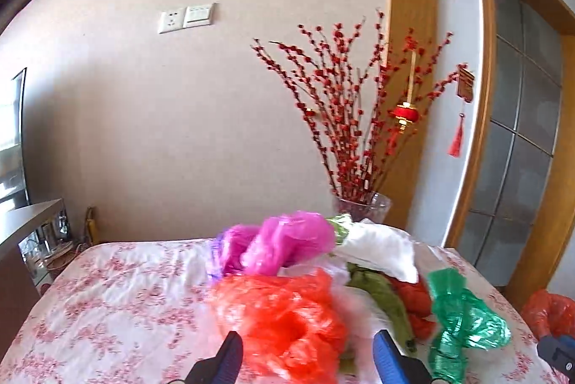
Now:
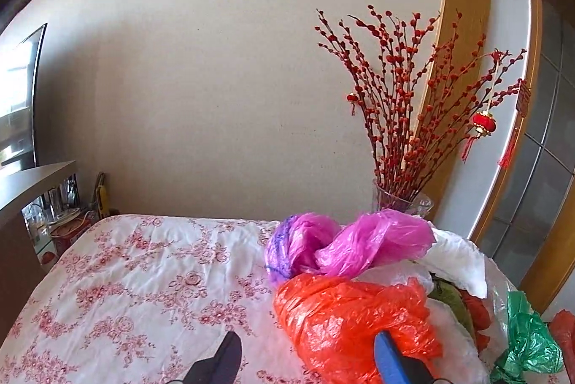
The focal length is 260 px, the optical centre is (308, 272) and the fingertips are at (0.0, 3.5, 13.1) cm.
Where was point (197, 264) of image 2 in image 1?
[159, 279]
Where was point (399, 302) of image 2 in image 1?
[296, 288]
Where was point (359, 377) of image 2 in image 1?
[271, 358]
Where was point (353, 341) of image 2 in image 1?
[259, 326]
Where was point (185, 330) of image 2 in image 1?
[146, 330]
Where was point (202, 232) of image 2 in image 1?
[166, 252]
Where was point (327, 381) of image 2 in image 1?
[252, 365]
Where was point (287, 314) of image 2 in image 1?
[214, 309]
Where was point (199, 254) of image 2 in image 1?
[162, 270]
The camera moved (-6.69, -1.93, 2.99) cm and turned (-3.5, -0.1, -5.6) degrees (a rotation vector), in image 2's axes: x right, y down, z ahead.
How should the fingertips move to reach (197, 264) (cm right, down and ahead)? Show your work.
Same point in image 1: (159, 279)
Lens distortion: too large to triangulate
Depth ≈ 25.3 cm
Right of the camera ≈ -11.5 cm
Down from the camera ≈ -0.9 cm
From the fingertips = (right, down, depth) − fingertips = (-11.5, -0.9, 25.3) − (0.0, 3.5, 13.1) = (-11.5, -4.4, 12.2) cm
Would the fingertips close on that exact spot? no
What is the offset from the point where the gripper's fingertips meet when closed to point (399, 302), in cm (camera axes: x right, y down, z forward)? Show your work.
Same point in image 1: (296, 288)
Lens distortion: small
Without the rotation = (296, 288) rotated by (3.5, 0.1, 5.6) degrees = (296, 271)
Disparity in x = 296 − 399 = -103 px
Pixels from centre = 296 − 308 = -12 px
Depth = (focal length × move right − pixels from centre × move ahead) ÷ disparity = (260 × (-6.69) − (-12) × 2.99) ÷ (-103) = (-1739.4 − (-35.88)) ÷ (-103) = -1703.52 ÷ (-103) = 16.5 cm
Right of the camera ≈ 6.1 cm
Down from the camera ≈ 2.0 cm
From the fingertips = (right, down, depth) − fingertips = (6.1, 2.0, 16.5) − (0.0, 3.5, 13.1) = (6.1, -1.5, 3.4) cm
Would the fingertips close on that exact spot? no
